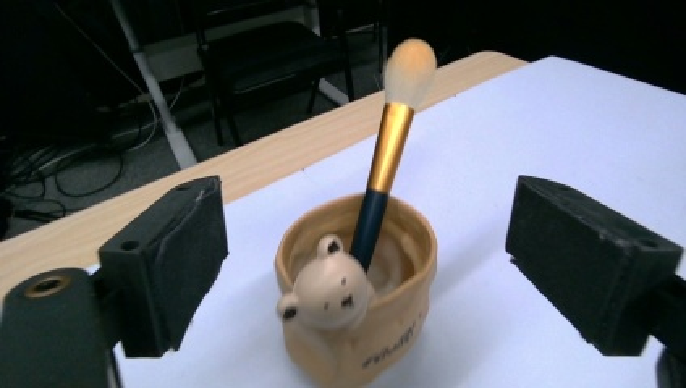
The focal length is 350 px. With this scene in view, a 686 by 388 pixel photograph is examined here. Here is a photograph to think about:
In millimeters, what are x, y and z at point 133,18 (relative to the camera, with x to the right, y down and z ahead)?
(-715, -599, 1187)

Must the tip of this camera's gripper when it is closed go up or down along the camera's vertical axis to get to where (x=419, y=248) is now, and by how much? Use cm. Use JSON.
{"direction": "down", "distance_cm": 2.0}

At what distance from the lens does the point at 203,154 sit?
143.9cm

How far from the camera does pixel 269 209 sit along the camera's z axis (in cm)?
29.3

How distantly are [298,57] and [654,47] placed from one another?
2.848 ft

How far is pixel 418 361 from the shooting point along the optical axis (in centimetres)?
19.9

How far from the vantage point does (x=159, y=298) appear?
68 mm

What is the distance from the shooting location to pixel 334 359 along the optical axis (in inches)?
6.33

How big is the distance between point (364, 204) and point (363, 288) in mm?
58

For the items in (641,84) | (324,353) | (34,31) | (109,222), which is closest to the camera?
(324,353)

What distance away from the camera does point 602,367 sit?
191 millimetres

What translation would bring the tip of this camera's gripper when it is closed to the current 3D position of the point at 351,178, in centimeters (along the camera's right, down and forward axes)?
(-0.2, -2.1, 20.1)

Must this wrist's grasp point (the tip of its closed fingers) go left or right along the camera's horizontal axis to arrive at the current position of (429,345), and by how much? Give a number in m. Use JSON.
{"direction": "right", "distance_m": 0.041}

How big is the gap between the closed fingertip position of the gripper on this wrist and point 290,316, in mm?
49

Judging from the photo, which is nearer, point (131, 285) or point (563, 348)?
point (131, 285)

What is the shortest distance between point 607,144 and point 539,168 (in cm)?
8.3

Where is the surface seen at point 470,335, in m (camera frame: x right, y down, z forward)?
(0.075, 0.084, 0.208)

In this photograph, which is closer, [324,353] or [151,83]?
[324,353]

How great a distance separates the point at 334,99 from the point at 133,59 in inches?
32.50

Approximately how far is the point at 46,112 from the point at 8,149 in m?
0.362

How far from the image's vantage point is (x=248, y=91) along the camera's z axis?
983 millimetres

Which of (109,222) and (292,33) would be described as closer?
(109,222)

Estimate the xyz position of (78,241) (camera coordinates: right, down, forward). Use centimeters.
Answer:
(-23.3, 4.2, 30.7)

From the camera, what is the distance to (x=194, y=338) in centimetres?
21.6

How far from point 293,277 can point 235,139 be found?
1.013m

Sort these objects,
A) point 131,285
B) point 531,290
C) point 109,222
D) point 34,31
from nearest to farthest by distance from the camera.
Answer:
point 131,285 < point 531,290 < point 109,222 < point 34,31

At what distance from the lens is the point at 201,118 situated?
5.373 feet
